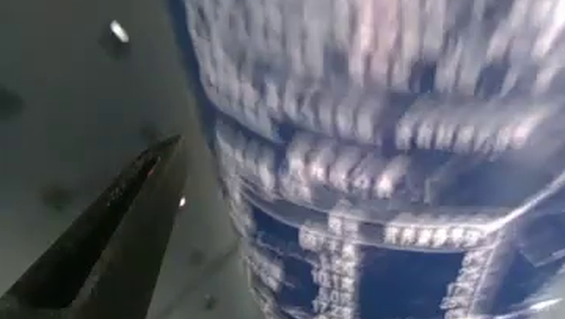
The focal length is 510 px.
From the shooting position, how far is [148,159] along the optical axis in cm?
11.5

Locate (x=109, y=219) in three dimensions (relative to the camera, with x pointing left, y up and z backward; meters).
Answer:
(0.031, -0.011, -0.098)

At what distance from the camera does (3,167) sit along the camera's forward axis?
100mm

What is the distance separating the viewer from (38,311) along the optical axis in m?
0.079

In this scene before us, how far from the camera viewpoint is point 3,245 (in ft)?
0.349

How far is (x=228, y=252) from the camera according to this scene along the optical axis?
0.170 metres

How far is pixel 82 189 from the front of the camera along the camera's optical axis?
115 mm

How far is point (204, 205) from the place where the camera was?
15.0cm

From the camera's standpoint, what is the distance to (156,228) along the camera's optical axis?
0.109 meters

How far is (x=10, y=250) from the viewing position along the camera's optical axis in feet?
0.353
